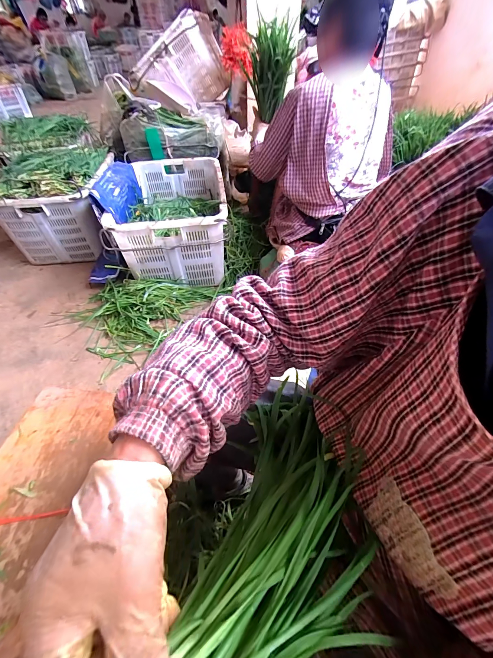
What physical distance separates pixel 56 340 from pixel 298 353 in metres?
1.037

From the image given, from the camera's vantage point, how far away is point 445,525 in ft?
0.710

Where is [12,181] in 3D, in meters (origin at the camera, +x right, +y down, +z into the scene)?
(-0.838, -0.528, 1.015)

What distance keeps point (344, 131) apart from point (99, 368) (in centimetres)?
106.2

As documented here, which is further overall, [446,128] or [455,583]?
[446,128]

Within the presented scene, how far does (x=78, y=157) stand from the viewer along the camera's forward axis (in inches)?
48.12

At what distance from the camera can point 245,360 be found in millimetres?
271

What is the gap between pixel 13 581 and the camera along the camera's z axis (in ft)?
1.363

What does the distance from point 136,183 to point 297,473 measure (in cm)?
136.5

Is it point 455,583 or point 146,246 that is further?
point 146,246

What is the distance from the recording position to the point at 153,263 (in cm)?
108.9

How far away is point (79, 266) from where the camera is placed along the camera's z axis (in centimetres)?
129.8

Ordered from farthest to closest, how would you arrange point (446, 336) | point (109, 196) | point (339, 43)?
point (109, 196) > point (339, 43) > point (446, 336)

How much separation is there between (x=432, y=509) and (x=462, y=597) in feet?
0.173

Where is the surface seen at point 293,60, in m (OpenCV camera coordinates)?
(0.162, -0.933, 0.985)

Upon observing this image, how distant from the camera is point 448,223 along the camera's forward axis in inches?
7.80

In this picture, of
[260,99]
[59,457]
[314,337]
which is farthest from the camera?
[260,99]

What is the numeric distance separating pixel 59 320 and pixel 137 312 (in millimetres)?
301

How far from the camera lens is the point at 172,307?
44.11 inches

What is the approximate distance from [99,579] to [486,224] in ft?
0.893

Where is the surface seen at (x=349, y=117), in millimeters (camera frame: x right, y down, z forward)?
(298, -610, 819)

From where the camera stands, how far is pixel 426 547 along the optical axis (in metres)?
0.225
